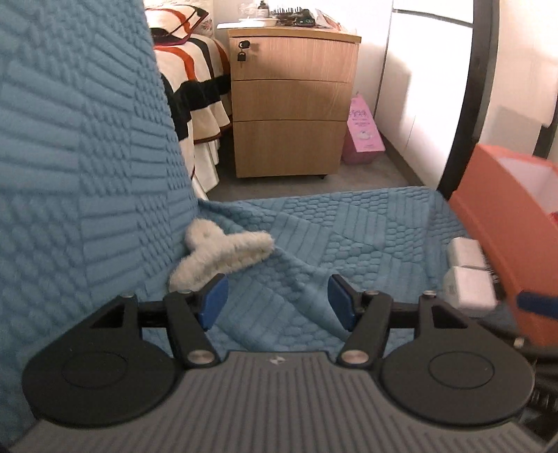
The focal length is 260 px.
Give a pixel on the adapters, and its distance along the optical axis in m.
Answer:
(467, 275), 0.221 m

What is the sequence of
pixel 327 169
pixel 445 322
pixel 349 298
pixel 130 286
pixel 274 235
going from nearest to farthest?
pixel 445 322, pixel 349 298, pixel 130 286, pixel 274 235, pixel 327 169

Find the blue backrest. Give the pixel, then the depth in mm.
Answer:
(87, 139), 119 mm

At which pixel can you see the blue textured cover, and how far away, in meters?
(314, 237), 0.302 meters

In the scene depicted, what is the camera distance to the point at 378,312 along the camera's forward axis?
0.08 m

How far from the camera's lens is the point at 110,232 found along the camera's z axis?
14.1 centimetres

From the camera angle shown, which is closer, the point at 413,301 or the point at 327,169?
the point at 413,301

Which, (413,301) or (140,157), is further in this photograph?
(413,301)

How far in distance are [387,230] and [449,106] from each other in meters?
0.77

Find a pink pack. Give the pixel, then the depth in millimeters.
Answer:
[362,132], 1099 millimeters

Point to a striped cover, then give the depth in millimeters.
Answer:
(195, 80), 516 millimeters

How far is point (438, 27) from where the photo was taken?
644 mm

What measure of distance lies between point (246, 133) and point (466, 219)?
0.75 metres

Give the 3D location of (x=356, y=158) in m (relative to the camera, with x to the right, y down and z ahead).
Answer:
(0.353, -0.270, 1.110)

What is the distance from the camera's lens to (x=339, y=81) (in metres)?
0.76

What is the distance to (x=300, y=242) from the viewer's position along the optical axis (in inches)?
11.67

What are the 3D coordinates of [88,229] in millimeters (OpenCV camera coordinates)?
(-106, 6, 118)

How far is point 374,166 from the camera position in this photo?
1165 mm

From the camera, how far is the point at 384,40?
1.01m

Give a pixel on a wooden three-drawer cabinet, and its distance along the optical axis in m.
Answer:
[289, 104], 0.813 m

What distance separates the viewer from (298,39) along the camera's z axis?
65.3 centimetres

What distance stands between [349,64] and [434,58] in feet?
1.31
